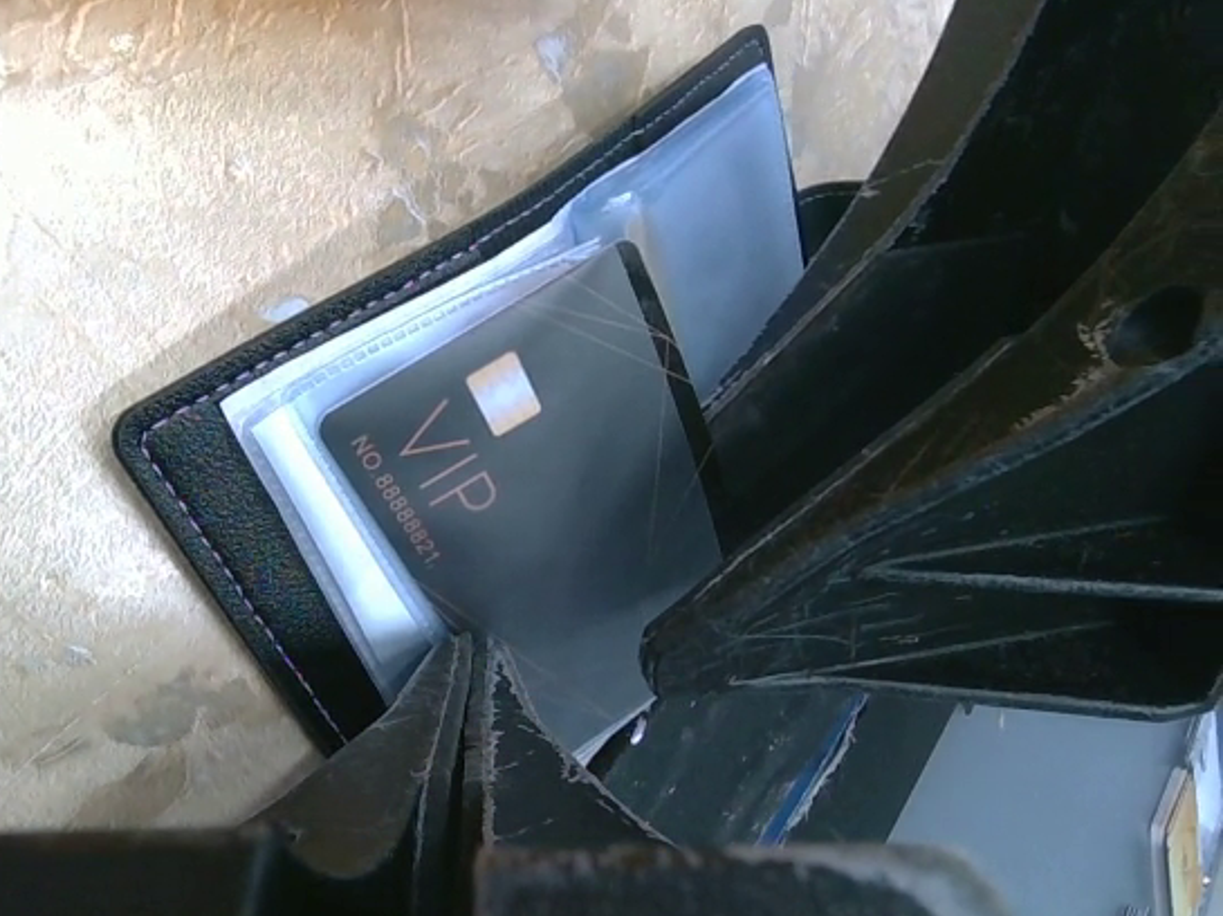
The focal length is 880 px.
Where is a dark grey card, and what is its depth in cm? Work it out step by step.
Location: (528, 465)
Edge pixels: (432, 596), (705, 437)
Span in pixels = sqrt((705 - 432)**2 + (596 - 437)**2) = 316 px
Physical span ~ 5.3 cm
Distance = focal length * physical span / span in pixels = 880 * 5.3 / 316 = 14.8 cm
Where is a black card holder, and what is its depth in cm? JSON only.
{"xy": [178, 450], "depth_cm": 11.5}
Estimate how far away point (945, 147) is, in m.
0.124
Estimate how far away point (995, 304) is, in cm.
13.5
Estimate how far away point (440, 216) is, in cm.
14.8
